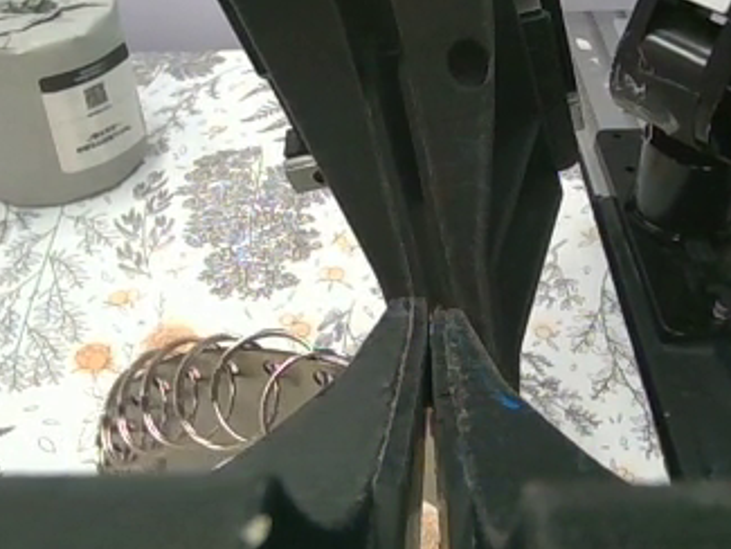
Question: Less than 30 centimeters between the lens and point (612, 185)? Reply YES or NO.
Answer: NO.

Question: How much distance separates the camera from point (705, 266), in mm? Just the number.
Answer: 490

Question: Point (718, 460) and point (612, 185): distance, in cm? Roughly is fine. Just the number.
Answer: 21

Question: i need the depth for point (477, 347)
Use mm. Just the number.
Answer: 119

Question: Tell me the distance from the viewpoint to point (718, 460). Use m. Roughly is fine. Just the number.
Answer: 0.40

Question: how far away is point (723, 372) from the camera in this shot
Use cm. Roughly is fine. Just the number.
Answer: 44

